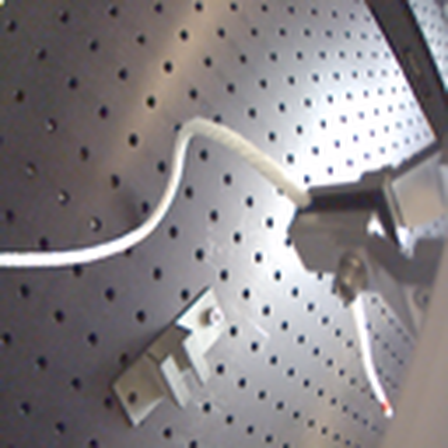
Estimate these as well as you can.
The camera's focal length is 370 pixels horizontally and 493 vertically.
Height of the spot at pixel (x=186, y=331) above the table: 23 mm
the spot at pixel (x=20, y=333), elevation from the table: 0 mm
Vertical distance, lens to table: 232 mm
